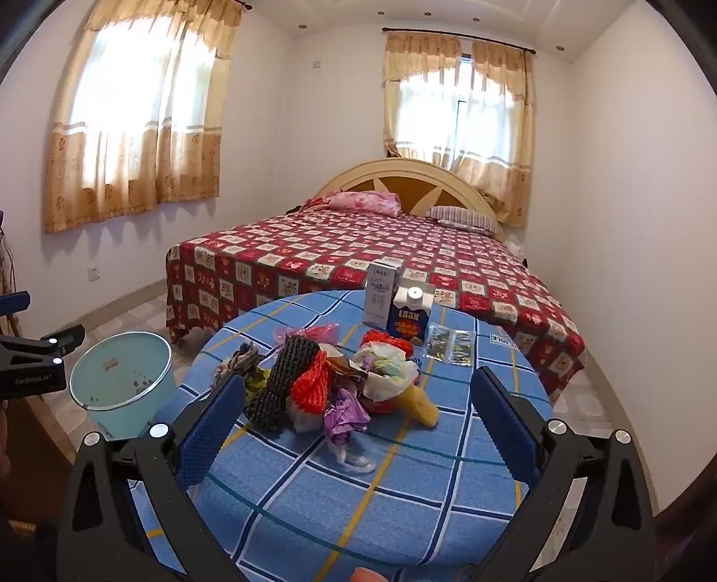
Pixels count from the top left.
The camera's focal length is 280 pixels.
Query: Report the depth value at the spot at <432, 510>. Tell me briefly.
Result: The spot at <432, 510> is at a depth of 0.20 m.
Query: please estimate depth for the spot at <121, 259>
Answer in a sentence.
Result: The camera's distance to the spot at <121, 259> comes out to 1.38 m.
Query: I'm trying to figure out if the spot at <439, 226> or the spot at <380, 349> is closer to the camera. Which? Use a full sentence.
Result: Of the spot at <380, 349> and the spot at <439, 226>, the one nearer the lens is the spot at <380, 349>.
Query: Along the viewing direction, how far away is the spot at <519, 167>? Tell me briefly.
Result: The spot at <519, 167> sits 2.08 m from the camera.
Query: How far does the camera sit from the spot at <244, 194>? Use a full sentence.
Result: Measured from the camera, the spot at <244, 194> is 2.48 m away.
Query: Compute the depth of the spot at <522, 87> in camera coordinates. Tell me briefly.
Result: The spot at <522, 87> sits 1.73 m from the camera.
